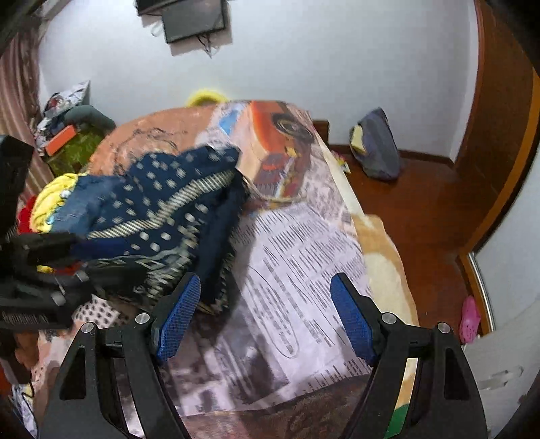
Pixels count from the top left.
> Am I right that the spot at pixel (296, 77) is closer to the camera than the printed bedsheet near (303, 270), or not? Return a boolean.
false
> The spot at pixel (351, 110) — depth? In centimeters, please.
118.7 centimeters
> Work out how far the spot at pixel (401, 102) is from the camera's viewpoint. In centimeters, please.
105.5 centimeters
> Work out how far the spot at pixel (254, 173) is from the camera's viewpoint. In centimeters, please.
45.4 centimeters
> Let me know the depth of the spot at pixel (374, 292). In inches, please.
8.5 inches
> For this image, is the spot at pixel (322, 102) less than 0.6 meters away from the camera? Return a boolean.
false
